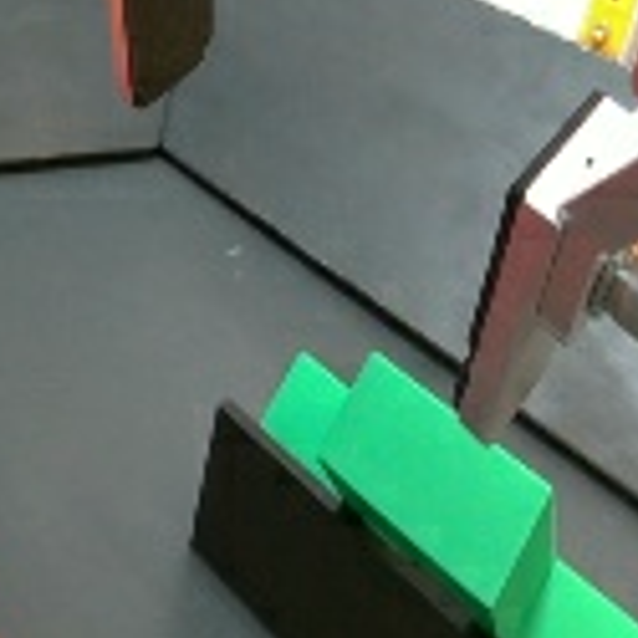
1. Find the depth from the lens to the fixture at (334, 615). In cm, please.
26.7
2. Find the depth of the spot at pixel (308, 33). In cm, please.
62.2
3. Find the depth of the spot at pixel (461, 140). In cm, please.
55.4
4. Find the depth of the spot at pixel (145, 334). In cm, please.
41.5
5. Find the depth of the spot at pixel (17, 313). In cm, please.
38.8
